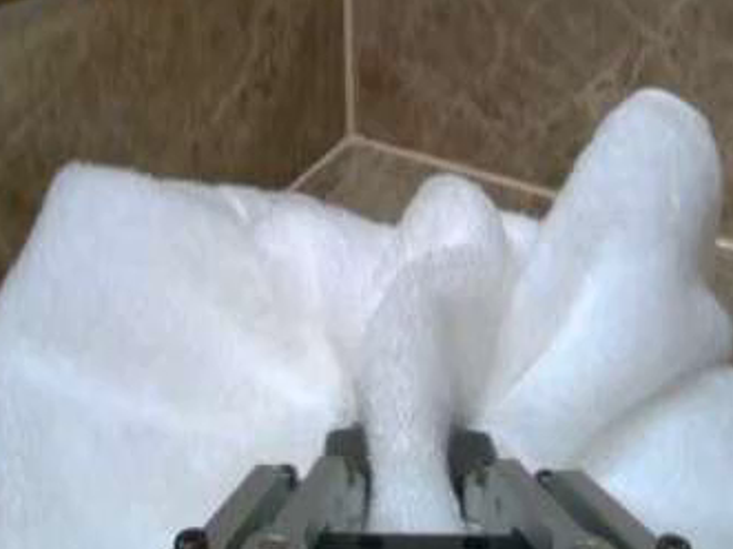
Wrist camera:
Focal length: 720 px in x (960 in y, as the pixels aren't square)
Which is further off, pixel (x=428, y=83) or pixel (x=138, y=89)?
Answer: pixel (x=428, y=83)
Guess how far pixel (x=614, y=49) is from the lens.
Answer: approximately 382 mm
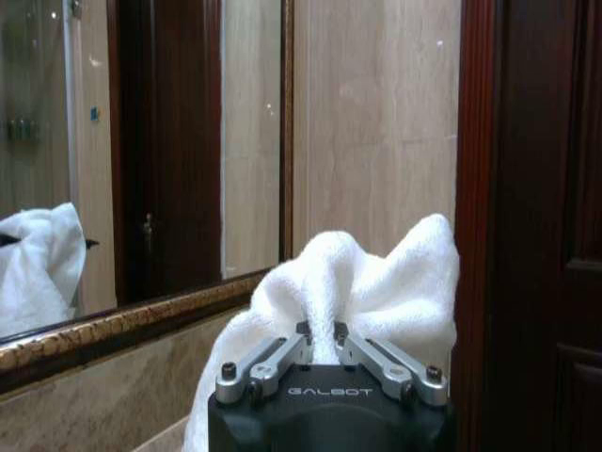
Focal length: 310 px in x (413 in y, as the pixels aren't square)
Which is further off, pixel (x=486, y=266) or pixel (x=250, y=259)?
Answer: pixel (x=250, y=259)
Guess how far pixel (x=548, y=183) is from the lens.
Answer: approximately 649 mm
